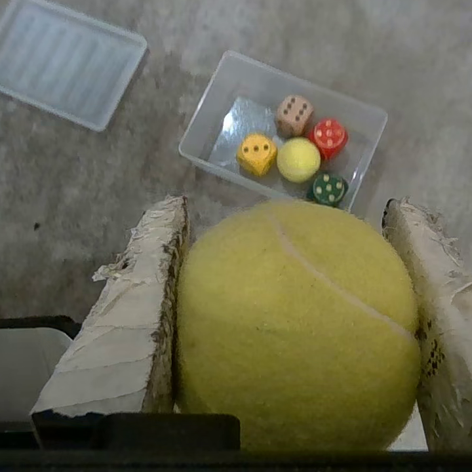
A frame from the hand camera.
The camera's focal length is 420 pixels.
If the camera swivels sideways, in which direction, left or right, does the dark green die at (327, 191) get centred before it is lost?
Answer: right
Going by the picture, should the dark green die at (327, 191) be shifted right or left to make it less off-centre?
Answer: left
